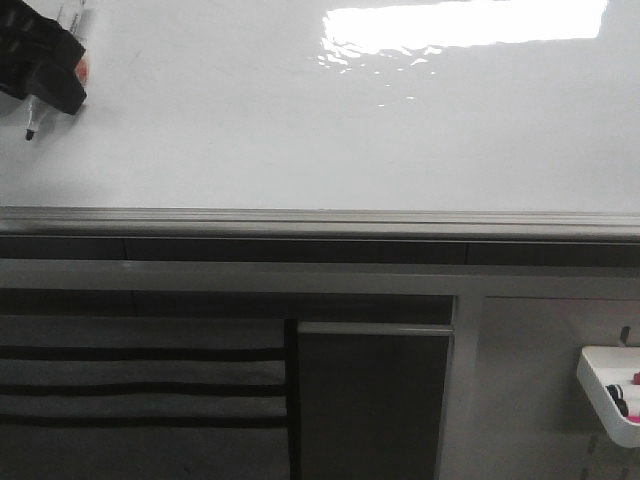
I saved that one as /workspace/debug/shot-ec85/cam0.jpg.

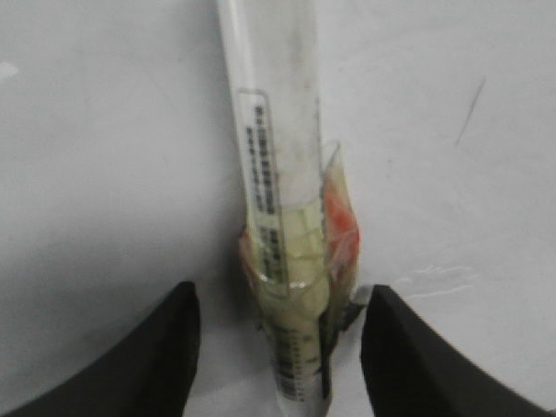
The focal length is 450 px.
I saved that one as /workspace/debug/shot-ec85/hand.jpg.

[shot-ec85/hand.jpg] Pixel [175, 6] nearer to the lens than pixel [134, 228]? Yes
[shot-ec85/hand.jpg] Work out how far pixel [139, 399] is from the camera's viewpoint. 7.1 cm
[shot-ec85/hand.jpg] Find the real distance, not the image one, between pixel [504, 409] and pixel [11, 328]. 11.0 cm
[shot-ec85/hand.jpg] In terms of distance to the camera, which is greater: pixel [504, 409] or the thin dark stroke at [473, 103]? The thin dark stroke at [473, 103]
